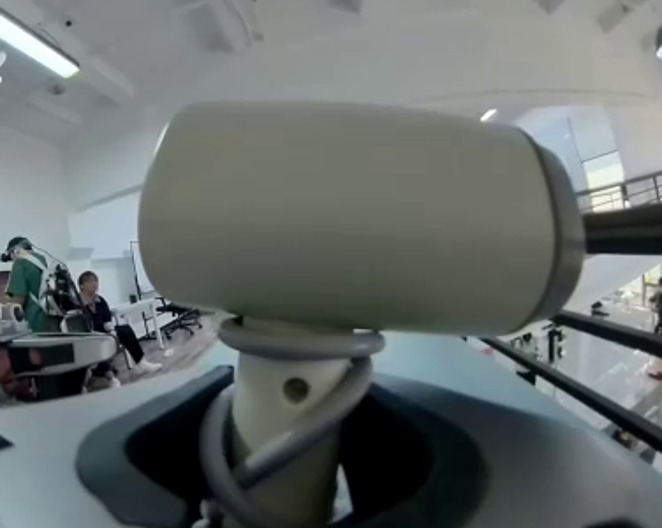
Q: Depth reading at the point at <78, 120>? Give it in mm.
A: 2179
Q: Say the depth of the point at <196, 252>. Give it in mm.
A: 72
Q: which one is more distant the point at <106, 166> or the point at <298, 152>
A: point at <106, 166>
